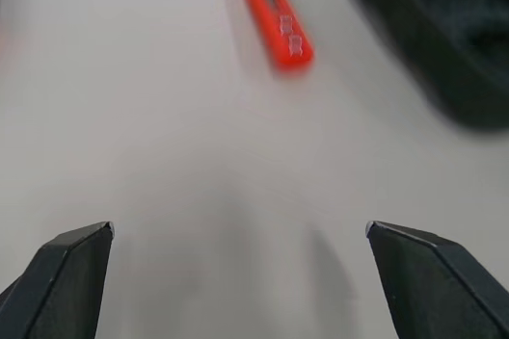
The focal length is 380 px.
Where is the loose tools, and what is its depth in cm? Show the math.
Position in the image: (279, 32)
Edges: (260, 33), (295, 16)
Span in the image = √((295 − 260)² + (33 − 16)²) = 39 px
True span ≈ 1.8 cm
Depth = focal length × true span / span in the image = 380 × 1.8 / 39 = 17.5 cm
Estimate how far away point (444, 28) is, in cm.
16.5
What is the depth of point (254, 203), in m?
0.151
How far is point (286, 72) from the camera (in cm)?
17.5
